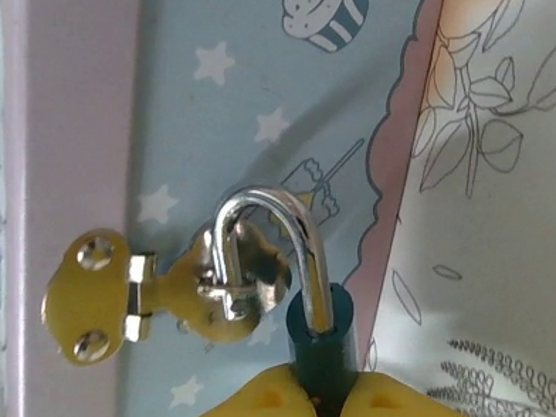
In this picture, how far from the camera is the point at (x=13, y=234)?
roughly 0.079 metres

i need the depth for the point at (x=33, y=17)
roughly 0.069 metres

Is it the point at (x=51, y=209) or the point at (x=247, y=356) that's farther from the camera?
the point at (x=247, y=356)

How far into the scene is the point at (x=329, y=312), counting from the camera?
roughly 0.083 metres

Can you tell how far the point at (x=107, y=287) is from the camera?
roughly 0.086 metres

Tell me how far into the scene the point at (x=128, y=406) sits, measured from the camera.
roughly 0.099 metres

